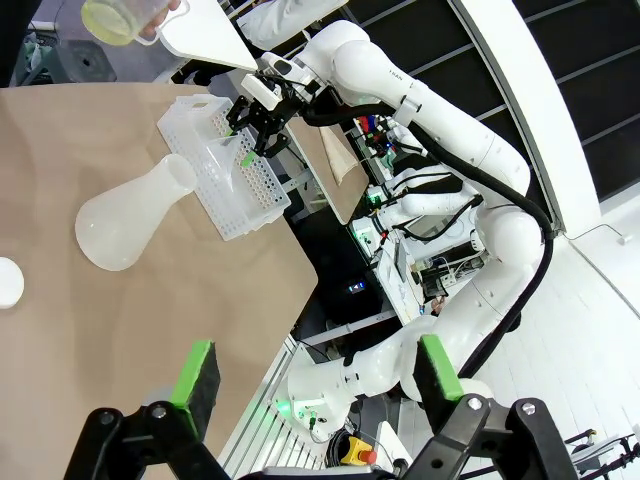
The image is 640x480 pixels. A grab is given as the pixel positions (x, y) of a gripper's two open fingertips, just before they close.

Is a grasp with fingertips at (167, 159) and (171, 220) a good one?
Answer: Yes

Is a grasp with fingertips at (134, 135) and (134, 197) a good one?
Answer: No

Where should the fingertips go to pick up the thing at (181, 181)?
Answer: [[143, 158], [173, 218]]

